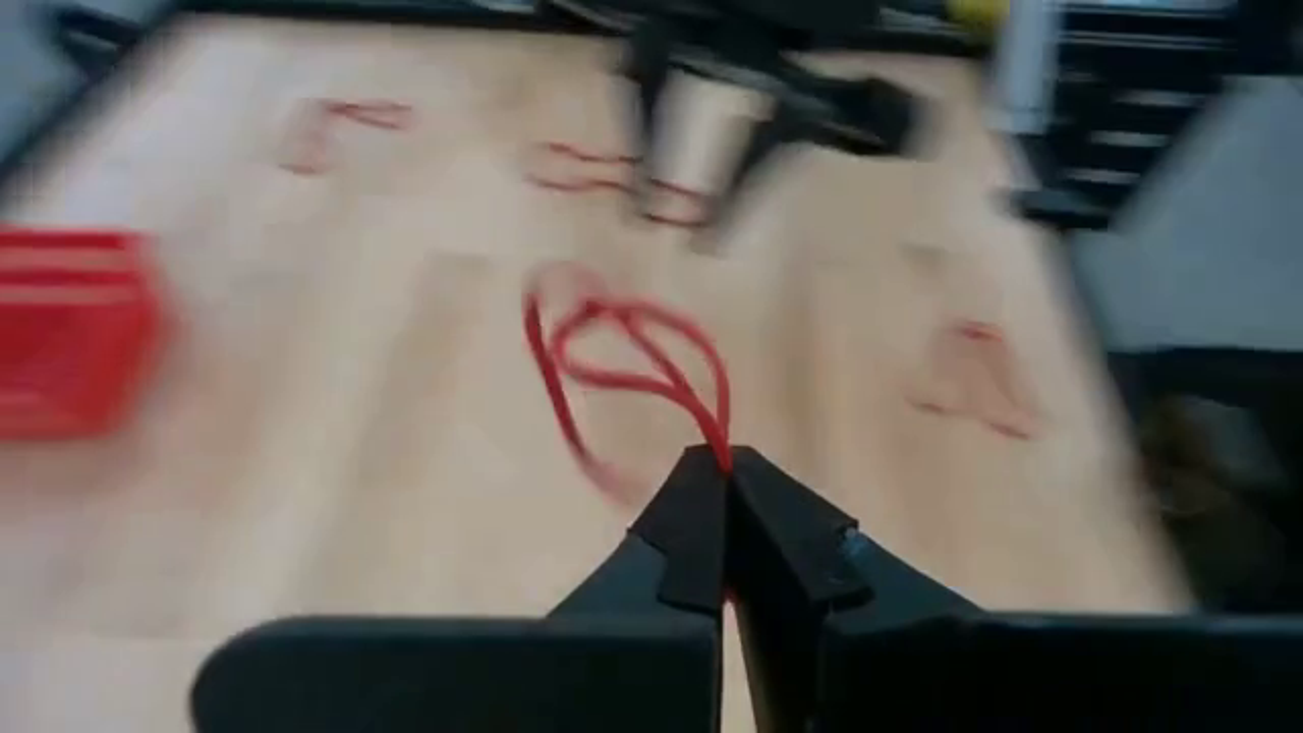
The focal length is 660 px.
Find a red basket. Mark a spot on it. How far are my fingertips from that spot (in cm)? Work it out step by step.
Where the fingertips would meet: pixel (718, 488), depth ~ 11.0 cm
Red basket: pixel (78, 296), depth ~ 35.5 cm
Forward = object depth - fingertip depth = 35.5 - 11.0 = 24.5 cm
Right of the fingertips ~ -32.5 cm
Down from the fingertips ~ -6.1 cm
Distance = sqrt(forward**2 + right**2 + down**2) = sqrt(24.5**2 + (-32.5)**2 + (-6.1)**2) = 41.2 cm
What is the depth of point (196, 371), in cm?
36.6
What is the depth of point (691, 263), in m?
0.427
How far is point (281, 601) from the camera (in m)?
0.296
